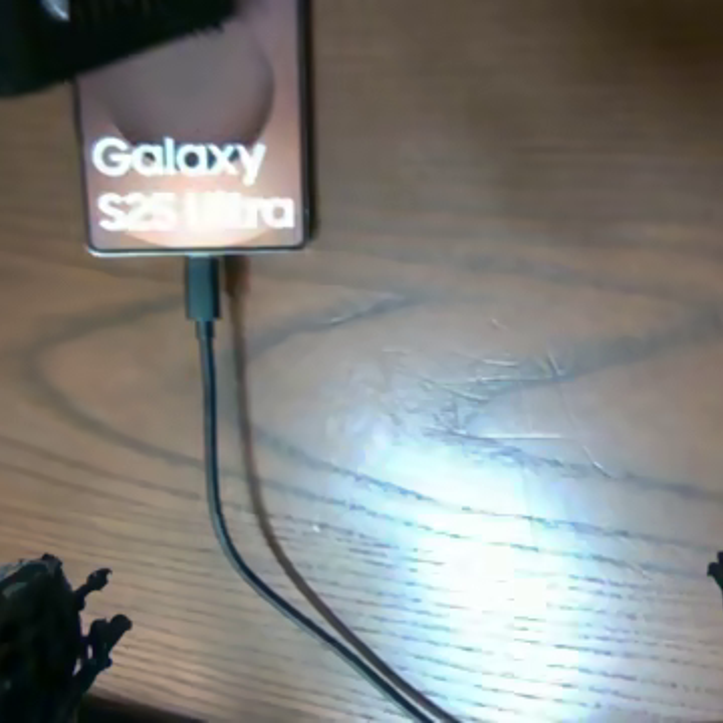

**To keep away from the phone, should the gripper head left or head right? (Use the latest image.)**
Right

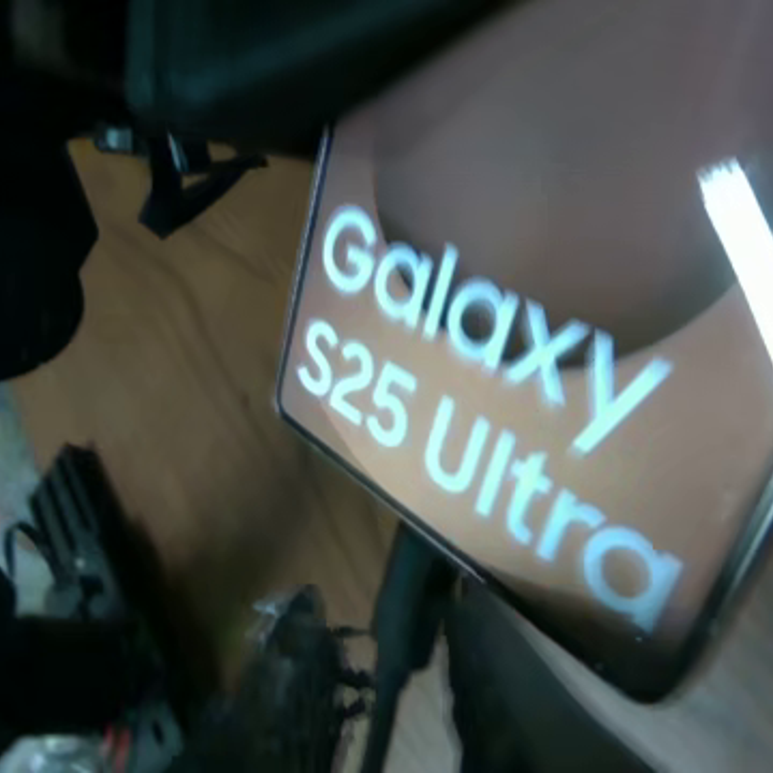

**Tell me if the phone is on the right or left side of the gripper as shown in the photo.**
Right

